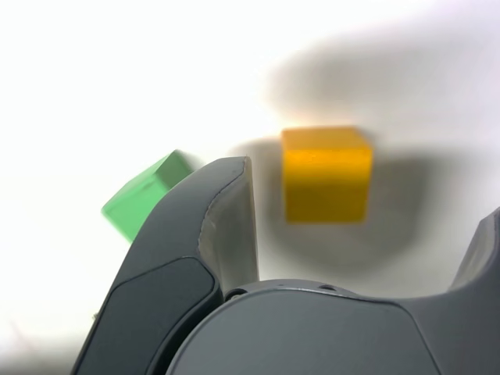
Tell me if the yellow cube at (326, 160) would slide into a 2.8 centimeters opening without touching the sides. No.
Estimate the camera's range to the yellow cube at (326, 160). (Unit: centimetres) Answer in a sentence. The distance between the lens and the yellow cube at (326, 160) is 14.0 centimeters.
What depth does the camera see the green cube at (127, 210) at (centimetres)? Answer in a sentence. In this image, the depth of the green cube at (127, 210) is roughly 15.9 centimeters.
